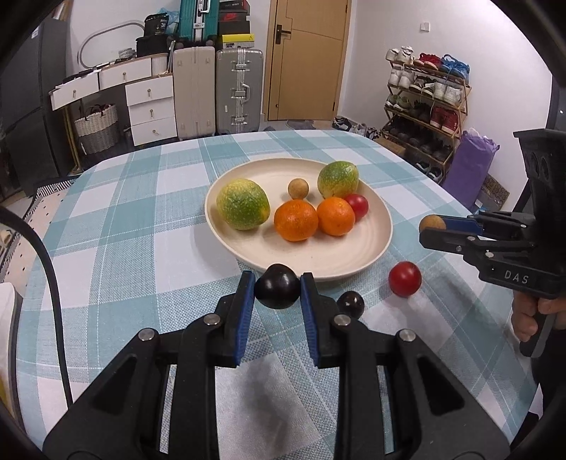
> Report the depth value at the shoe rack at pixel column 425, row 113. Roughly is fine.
148 cm.
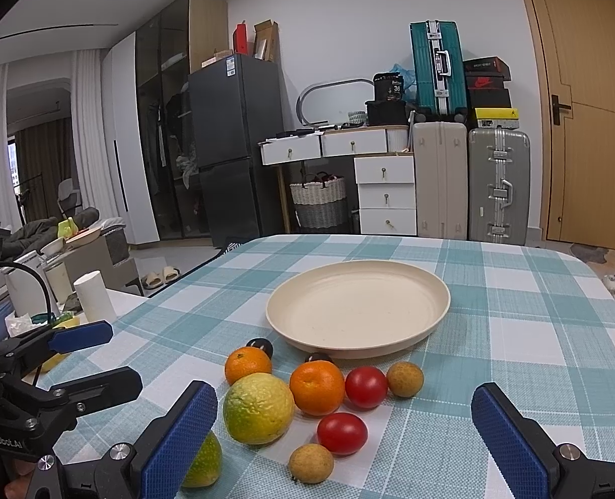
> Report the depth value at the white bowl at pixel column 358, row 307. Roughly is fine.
38 cm.
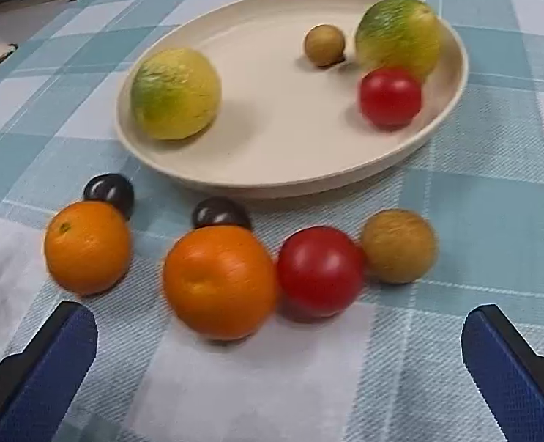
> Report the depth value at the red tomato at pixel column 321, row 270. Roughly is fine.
16 cm.
